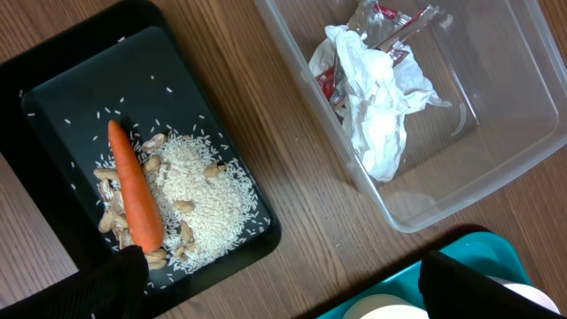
Estimate how far the black tray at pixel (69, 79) sits to the left or right of the gripper tips.
[A] right: 219 mm
[B] left: 219 mm
=> B
Is the gripper more to the left than the carrot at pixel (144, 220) is?
[A] Yes
[B] No
=> B
What is the up/down distance the TCP must travel in the tool frame to align with the black tray? Answer in mm.
=> Up: 19 mm.
In the direction the gripper is pointing, how far off is the carrot?
[A] 154 mm
[B] 287 mm
=> A
In this picture, how far from the camera is the black tray?
[A] 65 mm
[B] 290 mm
[C] 30 mm
[D] 137 mm
=> B
